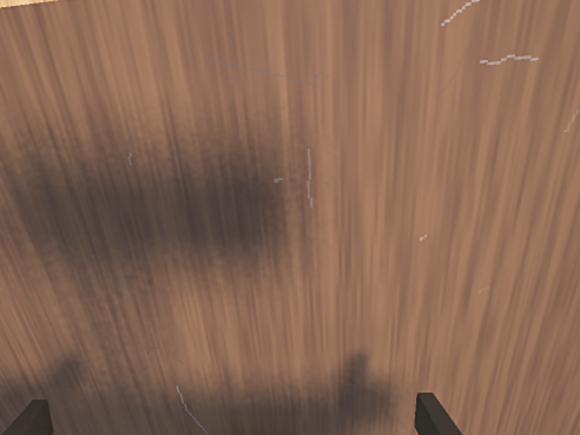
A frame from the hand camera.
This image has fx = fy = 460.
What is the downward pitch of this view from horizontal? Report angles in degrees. 63
